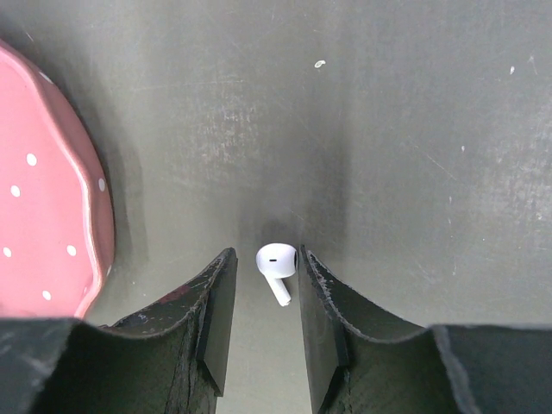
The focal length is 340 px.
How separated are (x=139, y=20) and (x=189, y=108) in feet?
0.138

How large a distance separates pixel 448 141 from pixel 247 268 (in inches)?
4.00

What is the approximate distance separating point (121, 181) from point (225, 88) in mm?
75

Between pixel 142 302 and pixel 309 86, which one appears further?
pixel 142 302

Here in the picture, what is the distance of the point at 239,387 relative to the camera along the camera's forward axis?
189 mm

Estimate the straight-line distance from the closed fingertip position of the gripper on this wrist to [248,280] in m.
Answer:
0.024

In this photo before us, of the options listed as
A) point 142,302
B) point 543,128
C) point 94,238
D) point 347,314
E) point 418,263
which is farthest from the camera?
point 142,302

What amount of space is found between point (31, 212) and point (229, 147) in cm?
12.5

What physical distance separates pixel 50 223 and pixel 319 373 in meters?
0.171

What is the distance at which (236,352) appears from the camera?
0.597 ft

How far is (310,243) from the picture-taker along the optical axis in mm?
149

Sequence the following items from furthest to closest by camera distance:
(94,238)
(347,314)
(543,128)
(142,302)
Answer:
1. (142,302)
2. (94,238)
3. (543,128)
4. (347,314)

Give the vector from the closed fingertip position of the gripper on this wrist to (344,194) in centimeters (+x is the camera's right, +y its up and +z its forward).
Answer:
(3.2, 2.6, -1.1)

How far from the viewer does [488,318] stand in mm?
134

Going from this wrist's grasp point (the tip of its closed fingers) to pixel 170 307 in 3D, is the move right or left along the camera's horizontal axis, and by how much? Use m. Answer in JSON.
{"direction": "left", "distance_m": 0.022}

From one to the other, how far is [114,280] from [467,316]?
0.596ft

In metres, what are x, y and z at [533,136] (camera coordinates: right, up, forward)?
(0.086, 0.024, 0.112)

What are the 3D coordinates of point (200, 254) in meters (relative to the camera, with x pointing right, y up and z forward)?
(-0.038, -0.023, 0.170)

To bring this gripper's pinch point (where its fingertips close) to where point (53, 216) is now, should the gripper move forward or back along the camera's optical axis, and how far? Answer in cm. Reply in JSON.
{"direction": "forward", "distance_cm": 3.2}

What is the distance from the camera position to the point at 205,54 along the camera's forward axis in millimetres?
138

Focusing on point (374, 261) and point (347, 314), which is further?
point (374, 261)

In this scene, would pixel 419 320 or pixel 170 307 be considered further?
pixel 419 320

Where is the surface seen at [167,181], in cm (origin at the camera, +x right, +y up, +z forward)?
(-5.2, 1.4, 16.3)

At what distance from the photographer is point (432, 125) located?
12.0cm

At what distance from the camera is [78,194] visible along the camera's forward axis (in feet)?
0.540

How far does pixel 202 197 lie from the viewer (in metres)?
0.160

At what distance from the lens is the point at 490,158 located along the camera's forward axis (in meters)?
0.117
